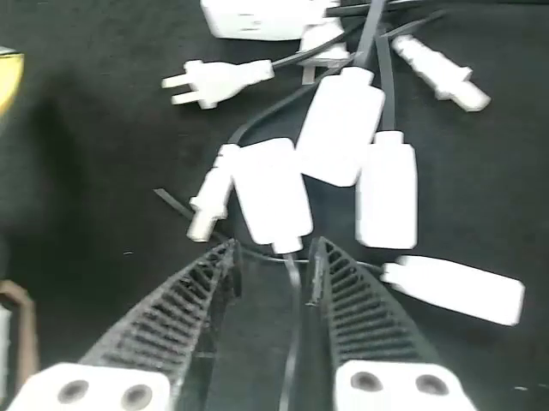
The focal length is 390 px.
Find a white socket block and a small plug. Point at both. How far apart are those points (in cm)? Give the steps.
White socket block: pixel (270, 198), depth ≈ 18.9 cm
Small plug: pixel (438, 63), depth ≈ 18.9 cm
Offset across the image ≈ 10.4 cm
Depth offset = 18.9 - 18.9 = 0.0 cm
Total distance = sqrt(offset across the image^2 + depth offset^2) = sqrt(10.4^2 + 0.0^2) = 10.4 cm
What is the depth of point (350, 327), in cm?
9.2
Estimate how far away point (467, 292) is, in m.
0.17
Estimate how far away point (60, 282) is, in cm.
21.4
